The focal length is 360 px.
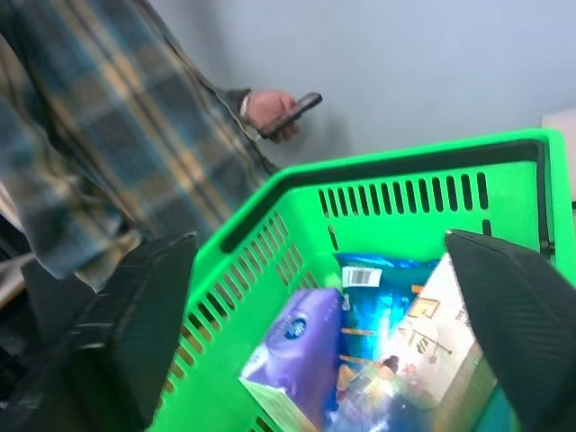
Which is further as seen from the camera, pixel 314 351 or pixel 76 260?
pixel 76 260

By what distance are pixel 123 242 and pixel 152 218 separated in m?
0.077

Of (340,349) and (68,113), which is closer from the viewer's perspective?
(340,349)

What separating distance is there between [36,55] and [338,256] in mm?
448

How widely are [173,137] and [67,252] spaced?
211 mm

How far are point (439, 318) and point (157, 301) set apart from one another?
0.213m

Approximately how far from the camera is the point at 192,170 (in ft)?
1.732

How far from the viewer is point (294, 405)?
28.6cm

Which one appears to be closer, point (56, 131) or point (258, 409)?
point (258, 409)

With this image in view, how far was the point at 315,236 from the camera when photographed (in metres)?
0.426

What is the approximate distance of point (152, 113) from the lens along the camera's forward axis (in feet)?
1.653

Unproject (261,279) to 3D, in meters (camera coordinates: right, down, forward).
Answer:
(-0.028, 0.064, 0.368)

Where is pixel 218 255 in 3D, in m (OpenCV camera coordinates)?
(-0.066, 0.035, 0.334)

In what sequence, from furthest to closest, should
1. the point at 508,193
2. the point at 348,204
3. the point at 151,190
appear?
the point at 151,190
the point at 348,204
the point at 508,193

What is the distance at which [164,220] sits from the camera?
20.36 inches

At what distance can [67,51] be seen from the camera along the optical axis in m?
0.450

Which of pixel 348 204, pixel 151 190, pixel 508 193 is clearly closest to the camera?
pixel 508 193

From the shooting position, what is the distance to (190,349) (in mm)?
294

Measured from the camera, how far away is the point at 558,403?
0.208 ft

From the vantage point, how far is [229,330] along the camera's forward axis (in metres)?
0.328

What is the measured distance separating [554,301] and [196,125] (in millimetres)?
535

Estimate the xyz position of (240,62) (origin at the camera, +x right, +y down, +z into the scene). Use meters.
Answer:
(-0.109, -0.357, 0.811)

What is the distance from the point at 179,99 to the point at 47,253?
277 mm
